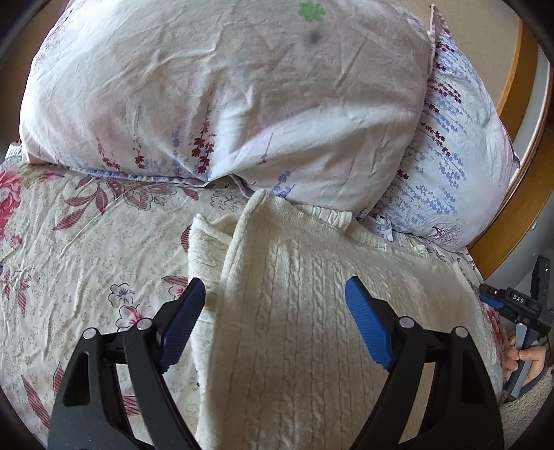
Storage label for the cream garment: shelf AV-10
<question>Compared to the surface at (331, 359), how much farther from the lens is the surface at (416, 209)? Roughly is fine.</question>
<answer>The surface at (416, 209) sits 7 inches further back.</answer>
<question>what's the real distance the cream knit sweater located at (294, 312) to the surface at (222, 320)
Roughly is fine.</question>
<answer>Somewhere around 2 inches.</answer>
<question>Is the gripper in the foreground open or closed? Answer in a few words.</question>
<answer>It is open.</answer>
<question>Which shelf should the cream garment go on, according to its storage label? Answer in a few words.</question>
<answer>Shelf AV-10</answer>
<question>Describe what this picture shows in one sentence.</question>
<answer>Black gripper fingers reach over a cream ribbed garment lying on a bed with floral-patterned bedding, with a hand holding a black device at the right edge.</answer>
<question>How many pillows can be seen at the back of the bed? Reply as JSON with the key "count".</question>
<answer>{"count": 2}</answer>
